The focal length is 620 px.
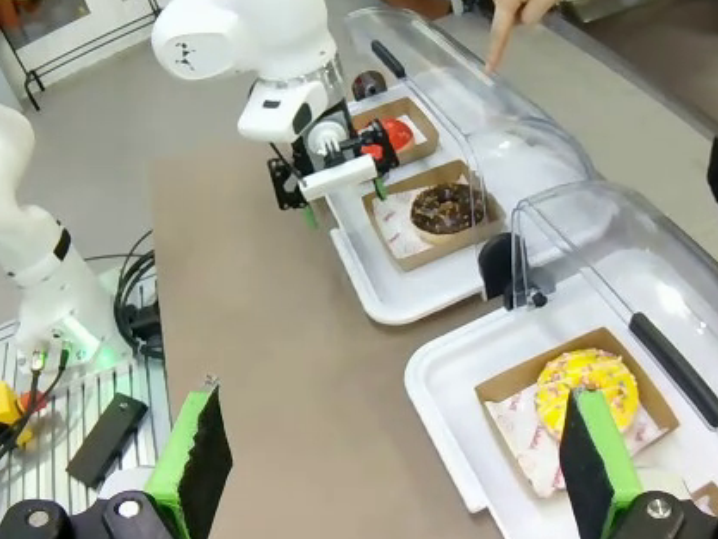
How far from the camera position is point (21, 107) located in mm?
3471

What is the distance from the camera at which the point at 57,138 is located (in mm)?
3035

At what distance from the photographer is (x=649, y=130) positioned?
2062 millimetres

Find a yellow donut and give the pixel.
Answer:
[555, 393]

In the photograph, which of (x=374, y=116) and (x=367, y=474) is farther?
(x=374, y=116)

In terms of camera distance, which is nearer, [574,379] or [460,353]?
[574,379]

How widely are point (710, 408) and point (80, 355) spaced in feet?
2.920

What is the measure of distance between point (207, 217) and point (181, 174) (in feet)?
0.475

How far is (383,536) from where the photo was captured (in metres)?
0.523

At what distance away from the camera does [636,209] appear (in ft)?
2.092

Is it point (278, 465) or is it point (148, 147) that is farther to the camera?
point (148, 147)

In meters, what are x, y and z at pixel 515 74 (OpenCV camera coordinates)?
(0.658, -0.808, 2.496)

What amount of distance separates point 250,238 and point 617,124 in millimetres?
1750

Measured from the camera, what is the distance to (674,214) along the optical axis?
1.778 meters

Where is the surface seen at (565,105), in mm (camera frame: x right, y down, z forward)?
(796, -621, 2278)

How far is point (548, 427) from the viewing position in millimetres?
530

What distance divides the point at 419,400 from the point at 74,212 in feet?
7.543

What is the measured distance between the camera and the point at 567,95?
2319 mm
